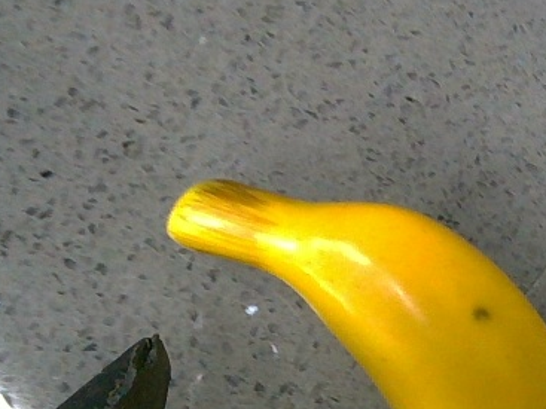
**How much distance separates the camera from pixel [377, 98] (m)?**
0.160 meters

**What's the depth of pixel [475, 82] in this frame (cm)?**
16.4 centimeters

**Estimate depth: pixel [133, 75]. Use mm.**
157 millimeters

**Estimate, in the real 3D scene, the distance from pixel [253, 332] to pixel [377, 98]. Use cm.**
7.0 centimeters

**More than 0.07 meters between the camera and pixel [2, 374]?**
yes

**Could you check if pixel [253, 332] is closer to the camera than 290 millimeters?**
yes

